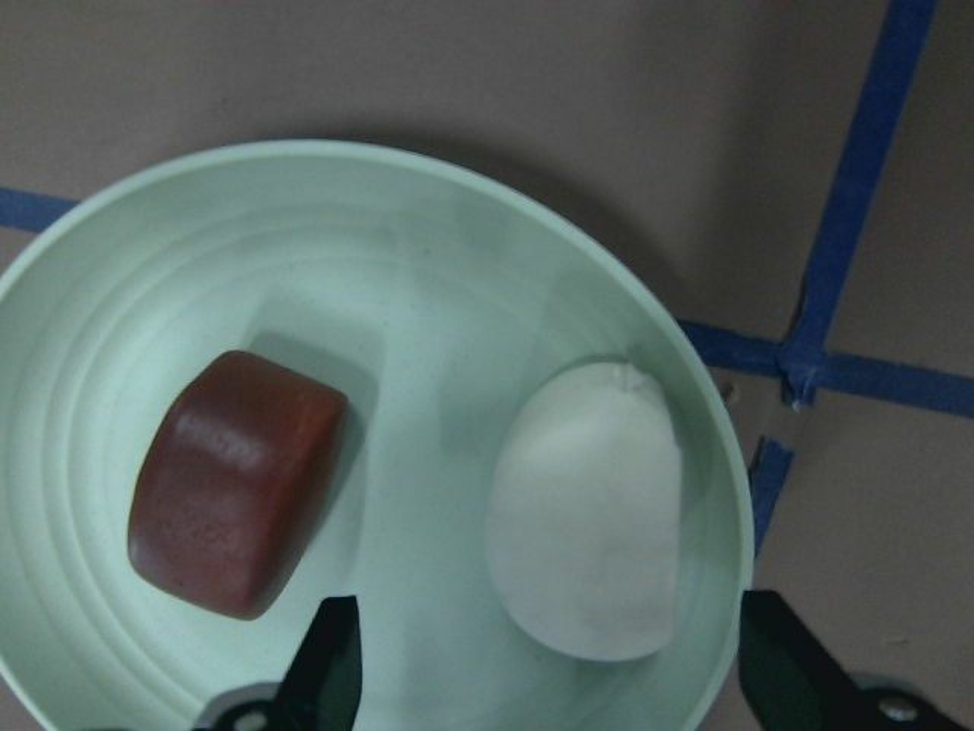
Nudge the white bun seen at (586,510) a little rightward in the picture: are the reddish-brown bun seen at (235,478) and the white bun seen at (586,510) then further apart or closer together? Further apart
Tap the reddish-brown bun seen at (235,478) on its side nearest the white bun seen at (586,510). Does it scoot left or right as the camera sees it? Left
